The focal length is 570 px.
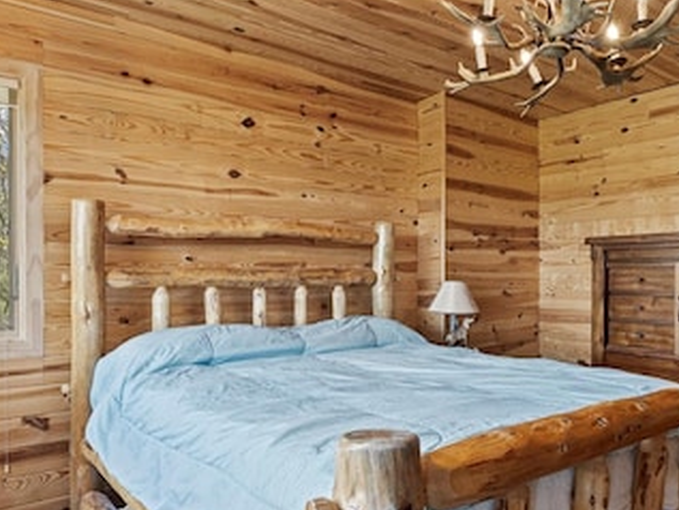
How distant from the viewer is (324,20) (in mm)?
3063

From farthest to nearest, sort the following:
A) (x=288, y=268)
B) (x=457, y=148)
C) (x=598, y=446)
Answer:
(x=457, y=148), (x=288, y=268), (x=598, y=446)

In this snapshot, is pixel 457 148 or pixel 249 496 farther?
pixel 457 148

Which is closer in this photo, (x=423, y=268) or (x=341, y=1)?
(x=341, y=1)

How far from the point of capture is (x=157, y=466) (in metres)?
1.88

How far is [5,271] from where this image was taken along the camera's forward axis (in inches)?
114

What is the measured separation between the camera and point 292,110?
3.64 metres

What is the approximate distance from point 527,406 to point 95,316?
2.04 meters

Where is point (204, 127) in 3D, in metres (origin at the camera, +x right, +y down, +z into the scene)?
(-0.72, -0.70, 3.35)

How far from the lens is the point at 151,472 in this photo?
192 cm

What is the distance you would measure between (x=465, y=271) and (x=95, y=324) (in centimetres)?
244

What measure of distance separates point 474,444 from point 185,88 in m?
2.80

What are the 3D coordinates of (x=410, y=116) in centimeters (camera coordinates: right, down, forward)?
(54, -99, 417)

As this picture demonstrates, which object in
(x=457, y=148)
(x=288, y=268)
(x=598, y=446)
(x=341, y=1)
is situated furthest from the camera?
(x=457, y=148)

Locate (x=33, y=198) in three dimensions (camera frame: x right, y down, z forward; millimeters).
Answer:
(-1406, -252, 2879)

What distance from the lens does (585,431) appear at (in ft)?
3.84

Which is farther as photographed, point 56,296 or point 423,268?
point 423,268

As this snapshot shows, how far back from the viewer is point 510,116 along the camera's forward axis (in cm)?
440

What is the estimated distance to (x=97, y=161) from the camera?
10.00 ft

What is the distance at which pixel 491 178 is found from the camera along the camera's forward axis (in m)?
4.29

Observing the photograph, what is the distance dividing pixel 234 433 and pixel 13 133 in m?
2.11

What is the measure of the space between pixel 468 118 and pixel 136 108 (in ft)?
7.36

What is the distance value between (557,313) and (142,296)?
3069mm
